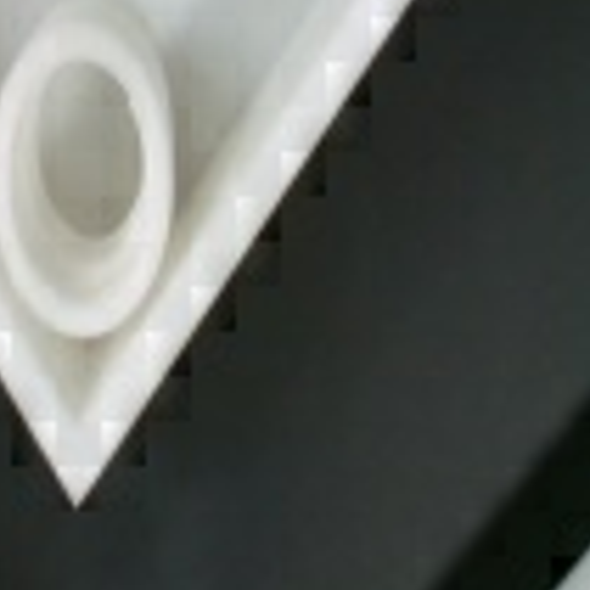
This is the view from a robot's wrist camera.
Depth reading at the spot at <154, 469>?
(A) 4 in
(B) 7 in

(B)

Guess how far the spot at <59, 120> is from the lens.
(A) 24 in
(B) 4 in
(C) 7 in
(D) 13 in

(C)

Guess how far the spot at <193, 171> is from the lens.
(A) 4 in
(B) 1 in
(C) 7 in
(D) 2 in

(C)

